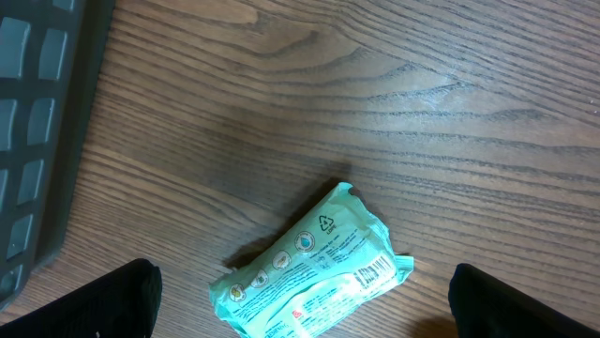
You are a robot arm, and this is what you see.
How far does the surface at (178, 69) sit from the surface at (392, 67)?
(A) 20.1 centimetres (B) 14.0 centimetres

B

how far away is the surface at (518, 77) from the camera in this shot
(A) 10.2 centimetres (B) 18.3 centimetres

B

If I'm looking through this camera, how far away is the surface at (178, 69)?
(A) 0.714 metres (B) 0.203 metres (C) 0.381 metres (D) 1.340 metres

B

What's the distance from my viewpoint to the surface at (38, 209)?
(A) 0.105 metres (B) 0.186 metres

B

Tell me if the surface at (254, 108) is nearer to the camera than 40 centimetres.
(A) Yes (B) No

A

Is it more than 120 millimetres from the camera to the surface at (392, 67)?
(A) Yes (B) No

A

